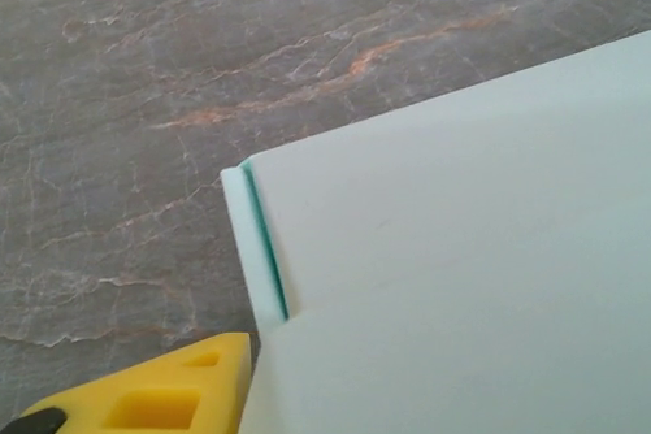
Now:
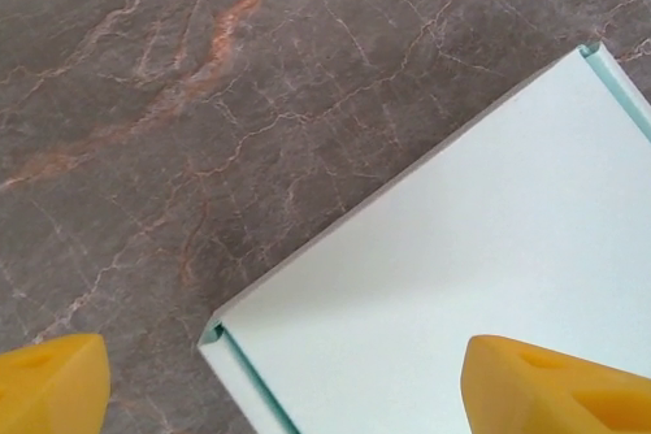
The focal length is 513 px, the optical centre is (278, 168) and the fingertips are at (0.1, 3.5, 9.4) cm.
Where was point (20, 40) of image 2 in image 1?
[218, 56]
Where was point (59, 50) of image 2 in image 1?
[241, 61]
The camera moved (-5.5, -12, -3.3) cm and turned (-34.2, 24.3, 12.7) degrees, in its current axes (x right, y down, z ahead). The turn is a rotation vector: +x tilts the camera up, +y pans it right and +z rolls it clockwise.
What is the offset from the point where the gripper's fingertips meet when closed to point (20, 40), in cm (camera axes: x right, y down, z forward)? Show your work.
Match in image 1: (218, 56)
Lens distortion: small
Without the rotation = (218, 56) rotated by (34.2, -24.3, -12.7) degrees = (-225, -393)
Shift in y = -393 - 40 = -433 px
Pixels from centre = -393 - 168 = -561 px
Depth = (focal length * move down - pixels from centre * move ahead) / shift = (513 * (-12) - (-561) * (-3.3)) / (-433) = (-6156 - 1851.3) / (-433) = -8007.3 / (-433) = 18.5 cm
Right of the camera = (x - centre x) * depth / focal length = (20 - 278) * 18.5 / 513 = -9.3 cm
Down from the camera = (y - centre y) * depth / focal length = (40 - 168) * 18.5 / 513 = -4.6 cm
From the fingertips = (right, down, depth) - fingertips = (-9.3, -4.6, 18.5) - (0.1, 3.5, 9.4) = (-9.4, -8.1, 9.1) cm
Between the fingers? no
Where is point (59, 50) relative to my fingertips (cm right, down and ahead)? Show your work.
Match in image 1: (241, 61)
Lens distortion: small
Without the rotation = (241, 61) rotated by (34.2, -24.3, -12.7) degrees = (-174, -380)
Shift in y = -380 - 50 = -430 px
Pixels from centre = -380 - 168 = -548 px
Depth = (focal length * move down - pixels from centre * move ahead) / shift = (513 * (-12) - (-548) * (-3.3)) / (-430) = (-6156 - 1808.4) / (-430) = -7964.4 / (-430) = 18.5 cm
Right of the camera = (x - centre x) * depth / focal length = (59 - 278) * 18.5 / 513 = -7.9 cm
Down from the camera = (y - centre y) * depth / focal length = (50 - 168) * 18.5 / 513 = -4.3 cm
From the fingertips = (right, down, depth) - fingertips = (-7.9, -4.3, 18.5) - (0.1, 3.5, 9.4) = (-8.0, -7.8, 9.1) cm
Between the fingers? no
